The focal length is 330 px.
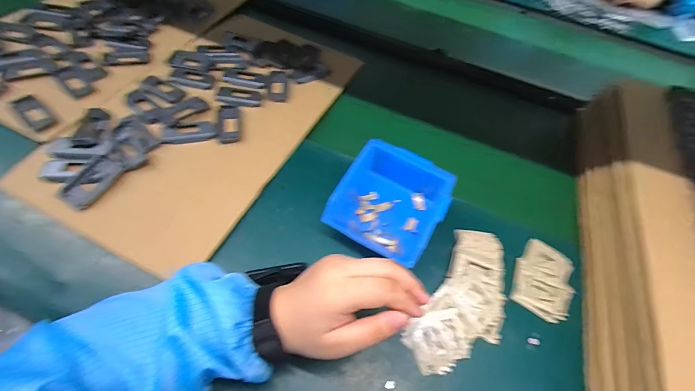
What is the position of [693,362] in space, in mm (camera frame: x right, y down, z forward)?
(331, 159, 313)

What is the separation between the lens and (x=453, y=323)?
37.7cm

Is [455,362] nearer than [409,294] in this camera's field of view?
No

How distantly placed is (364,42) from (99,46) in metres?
0.451

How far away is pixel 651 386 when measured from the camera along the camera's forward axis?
307mm

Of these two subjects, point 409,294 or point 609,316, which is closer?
point 409,294

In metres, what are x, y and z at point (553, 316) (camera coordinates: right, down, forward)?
(0.250, 0.147, 0.397)

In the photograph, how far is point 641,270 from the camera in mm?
365

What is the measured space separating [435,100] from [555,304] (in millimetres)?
483

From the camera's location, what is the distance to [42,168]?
0.439 meters

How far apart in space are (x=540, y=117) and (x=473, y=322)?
513 millimetres

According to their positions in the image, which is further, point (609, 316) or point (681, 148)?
point (681, 148)

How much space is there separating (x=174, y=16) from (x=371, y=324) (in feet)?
2.119

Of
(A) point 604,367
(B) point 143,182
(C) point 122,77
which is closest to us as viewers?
(A) point 604,367

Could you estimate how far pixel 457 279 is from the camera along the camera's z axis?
0.400 m

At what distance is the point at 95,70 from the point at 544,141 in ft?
2.712

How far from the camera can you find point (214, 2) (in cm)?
62.8

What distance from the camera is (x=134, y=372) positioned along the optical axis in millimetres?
269

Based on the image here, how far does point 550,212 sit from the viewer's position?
0.515m

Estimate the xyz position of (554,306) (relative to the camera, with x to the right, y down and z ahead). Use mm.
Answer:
(254, 137, 402)

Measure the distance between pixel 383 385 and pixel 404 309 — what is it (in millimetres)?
137

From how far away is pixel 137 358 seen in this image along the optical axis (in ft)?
0.885

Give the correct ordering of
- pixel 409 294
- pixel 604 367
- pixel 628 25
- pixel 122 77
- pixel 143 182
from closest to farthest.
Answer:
pixel 409 294 → pixel 604 367 → pixel 143 182 → pixel 122 77 → pixel 628 25
